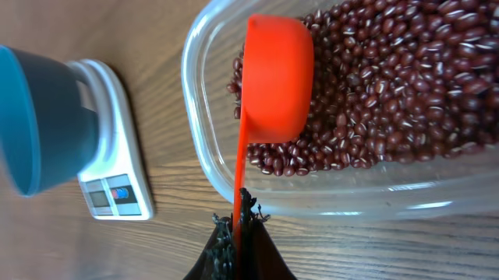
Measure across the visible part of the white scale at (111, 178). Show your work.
True span: about 21.4 cm
Edges: (84, 59), (122, 219)
Span in the image = sqrt((122 - 84)^2 + (219 - 59)^2) = 164 px
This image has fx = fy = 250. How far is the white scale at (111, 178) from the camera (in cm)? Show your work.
Depth = focal length * true span / span in the image = 250 * 21.4 / 164 = 32.6 cm
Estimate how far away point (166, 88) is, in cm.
27.5
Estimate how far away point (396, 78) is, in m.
0.130
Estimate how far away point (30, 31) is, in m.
0.509
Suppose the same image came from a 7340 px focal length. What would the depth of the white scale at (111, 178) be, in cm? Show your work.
Depth = focal length * true span / span in the image = 7340 * 21.4 / 164 = 957.8 cm
